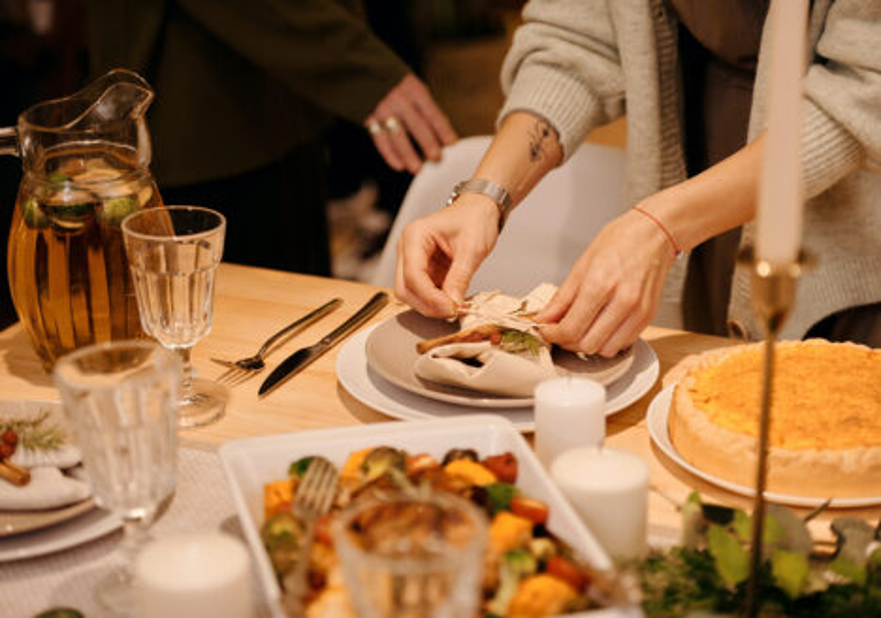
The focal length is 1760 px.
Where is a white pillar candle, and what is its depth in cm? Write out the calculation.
Pixel: (607, 496)
Endpoints: (578, 449), (642, 554)
Apparent size = √((642 - 578)² + (554 - 449)²) = 123 px
Actual size ≈ 8.0 cm
Depth = focal length × actual size / apparent size = 1760 × 8.0 / 123 = 114.5 cm
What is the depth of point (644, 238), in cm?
147.7
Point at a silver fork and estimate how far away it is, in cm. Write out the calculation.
Pixel: (268, 343)
Endpoints: (219, 381), (339, 298)
Apparent size = √((339 - 219)² + (381 - 298)²) = 146 px
Actual size ≈ 12.3 cm
Depth = focal length × actual size / apparent size = 1760 × 12.3 / 146 = 148.3 cm
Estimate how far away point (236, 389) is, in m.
1.45
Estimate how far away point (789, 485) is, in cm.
124.7
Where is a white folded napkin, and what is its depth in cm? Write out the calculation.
Pixel: (492, 357)
Endpoints: (430, 381), (556, 291)
Apparent size = √((556 - 430)² + (381 - 291)²) = 155 px
Actual size ≈ 12.1 cm
Depth = focal length × actual size / apparent size = 1760 × 12.1 / 155 = 137.4 cm
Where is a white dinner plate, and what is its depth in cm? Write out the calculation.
Pixel: (435, 407)
Endpoints: (345, 389), (650, 389)
Apparent size = 650 - 345 = 305 px
Actual size ≈ 24.5 cm
Depth = focal length × actual size / apparent size = 1760 × 24.5 / 305 = 141.4 cm
